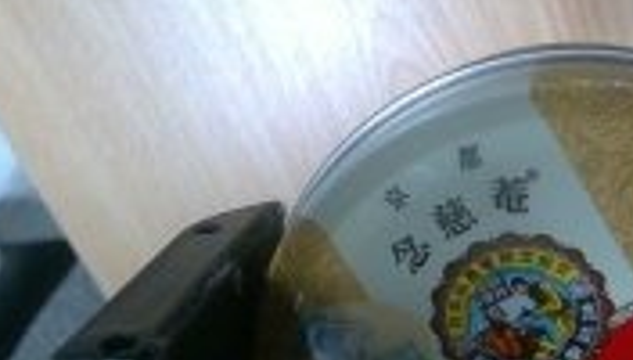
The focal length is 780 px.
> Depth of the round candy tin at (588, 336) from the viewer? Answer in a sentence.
The distance between the lens and the round candy tin at (588, 336) is 2.9 inches.
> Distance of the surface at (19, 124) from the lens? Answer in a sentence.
From the viewpoint of this photo, the surface at (19, 124) is 10.4 inches away.
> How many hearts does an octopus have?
An octopus has three hearts.
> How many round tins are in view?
Just one.
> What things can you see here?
I can see a round tin with Chinese characters and a colorful emblem, a dark gripper finger, and a light wood-grain surface.
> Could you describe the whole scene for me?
A round tin with a silver rim sits on a pale wood-grain surface, partly cut off by the edge of the photo. Its top has white and patterned gold areas, dark Chinese characters and a colorful round emblem. A dark gripper finger is beside it, and there is a darker area off to the left.
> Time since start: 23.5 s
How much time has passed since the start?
23.5 seconds.
